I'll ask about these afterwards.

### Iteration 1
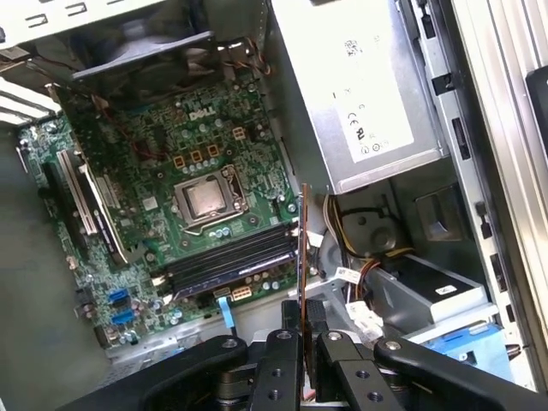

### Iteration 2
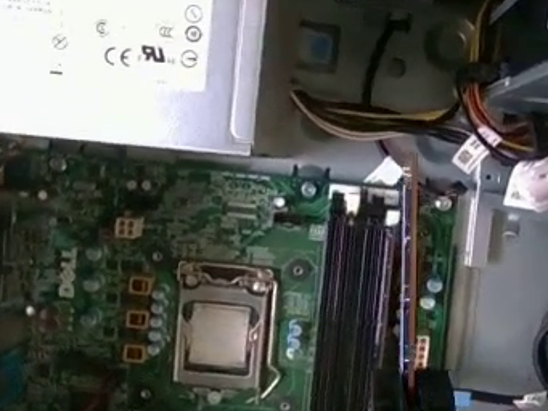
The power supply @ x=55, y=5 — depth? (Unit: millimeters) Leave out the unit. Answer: 199
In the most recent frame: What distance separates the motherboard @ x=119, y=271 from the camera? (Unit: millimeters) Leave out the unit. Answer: 351
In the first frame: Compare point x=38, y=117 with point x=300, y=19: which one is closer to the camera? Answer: point x=300, y=19
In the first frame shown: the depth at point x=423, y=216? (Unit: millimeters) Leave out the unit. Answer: 227
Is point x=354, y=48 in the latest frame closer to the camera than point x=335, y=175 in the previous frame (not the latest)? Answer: no
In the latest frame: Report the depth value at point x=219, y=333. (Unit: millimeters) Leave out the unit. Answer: 343
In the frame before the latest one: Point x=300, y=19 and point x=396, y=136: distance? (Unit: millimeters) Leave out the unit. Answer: 96
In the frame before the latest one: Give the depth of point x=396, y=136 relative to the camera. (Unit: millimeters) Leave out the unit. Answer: 219
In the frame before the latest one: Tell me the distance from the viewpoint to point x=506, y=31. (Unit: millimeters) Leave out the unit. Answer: 202
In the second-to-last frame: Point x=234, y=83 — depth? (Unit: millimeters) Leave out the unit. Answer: 348
